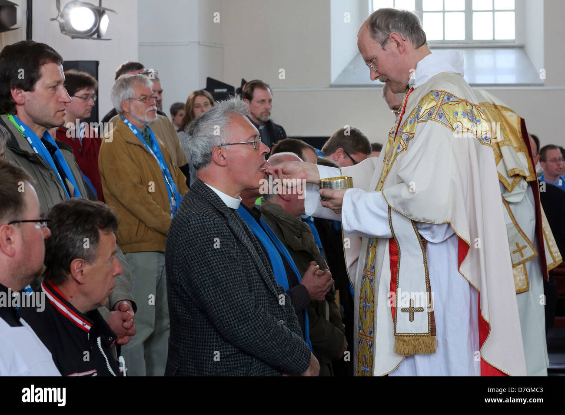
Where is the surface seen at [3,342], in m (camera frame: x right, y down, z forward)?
(-0.66, 0.32, 1.62)

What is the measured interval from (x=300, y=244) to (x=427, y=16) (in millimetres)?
8701

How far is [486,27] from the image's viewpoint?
10914 millimetres

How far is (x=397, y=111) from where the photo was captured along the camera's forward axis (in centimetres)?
355

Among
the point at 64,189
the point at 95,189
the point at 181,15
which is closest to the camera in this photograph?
the point at 64,189

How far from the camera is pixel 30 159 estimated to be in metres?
2.56

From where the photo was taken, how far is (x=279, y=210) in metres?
3.24

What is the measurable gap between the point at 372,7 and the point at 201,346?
31.2ft

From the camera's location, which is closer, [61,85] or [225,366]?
[225,366]

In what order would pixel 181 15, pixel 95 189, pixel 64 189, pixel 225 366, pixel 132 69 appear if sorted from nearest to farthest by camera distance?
pixel 225 366
pixel 64 189
pixel 95 189
pixel 132 69
pixel 181 15

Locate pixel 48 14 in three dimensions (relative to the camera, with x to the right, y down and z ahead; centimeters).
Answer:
(-211, -174, 613)

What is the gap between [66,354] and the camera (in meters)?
2.04

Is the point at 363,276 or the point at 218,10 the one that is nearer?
the point at 363,276

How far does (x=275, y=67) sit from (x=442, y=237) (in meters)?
8.09

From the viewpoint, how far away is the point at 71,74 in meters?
4.13

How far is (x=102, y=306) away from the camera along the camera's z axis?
2.44m

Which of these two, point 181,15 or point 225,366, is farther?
point 181,15

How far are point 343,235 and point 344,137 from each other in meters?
1.91

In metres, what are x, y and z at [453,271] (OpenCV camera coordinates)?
(0.65, 0.25, 2.60)

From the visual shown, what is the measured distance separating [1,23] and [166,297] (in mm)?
2467

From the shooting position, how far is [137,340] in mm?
3977

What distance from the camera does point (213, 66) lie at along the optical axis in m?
10.0

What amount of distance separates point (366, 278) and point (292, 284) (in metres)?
0.32
